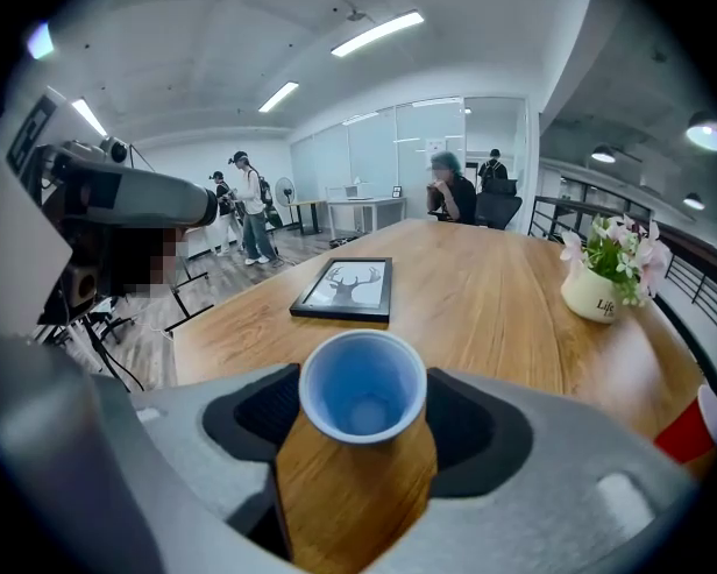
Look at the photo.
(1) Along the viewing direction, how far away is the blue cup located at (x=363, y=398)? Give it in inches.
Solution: 4.7in, roughly.
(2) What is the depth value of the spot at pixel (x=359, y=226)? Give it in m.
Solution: Around 3.697m.
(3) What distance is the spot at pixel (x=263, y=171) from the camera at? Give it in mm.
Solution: The camera is 3785mm from the spot at pixel (x=263, y=171).
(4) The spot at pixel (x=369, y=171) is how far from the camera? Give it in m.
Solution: Around 3.052m.
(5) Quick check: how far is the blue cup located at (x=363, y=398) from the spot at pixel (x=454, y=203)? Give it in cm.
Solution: My estimate is 141.6cm.
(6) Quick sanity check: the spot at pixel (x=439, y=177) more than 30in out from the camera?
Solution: yes
